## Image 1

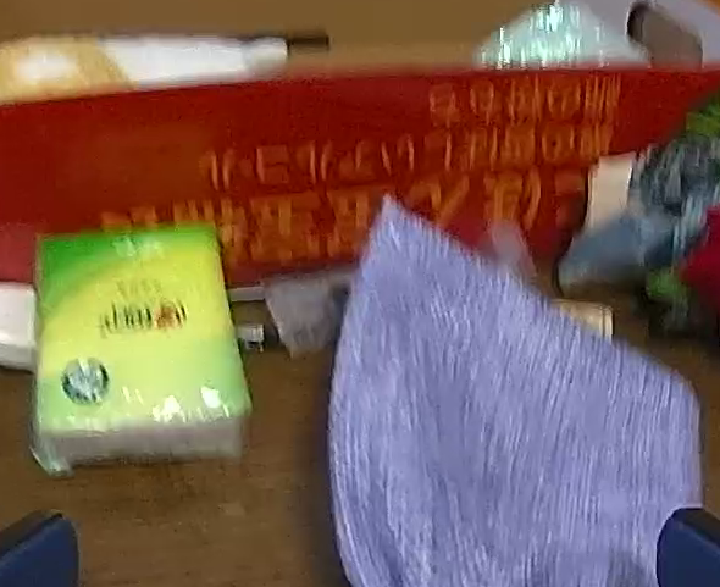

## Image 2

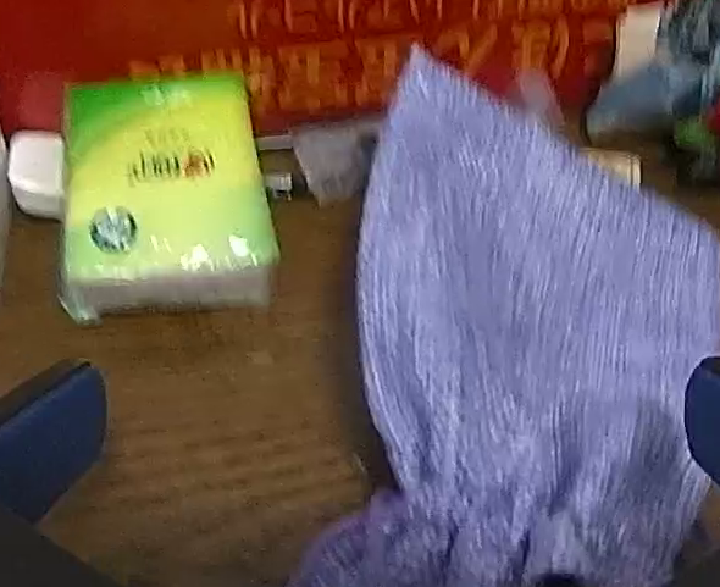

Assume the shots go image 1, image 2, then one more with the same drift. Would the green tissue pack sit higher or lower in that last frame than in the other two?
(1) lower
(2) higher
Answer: 2
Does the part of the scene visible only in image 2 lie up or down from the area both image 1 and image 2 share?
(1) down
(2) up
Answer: 1
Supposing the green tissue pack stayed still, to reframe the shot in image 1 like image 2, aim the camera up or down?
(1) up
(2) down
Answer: 2
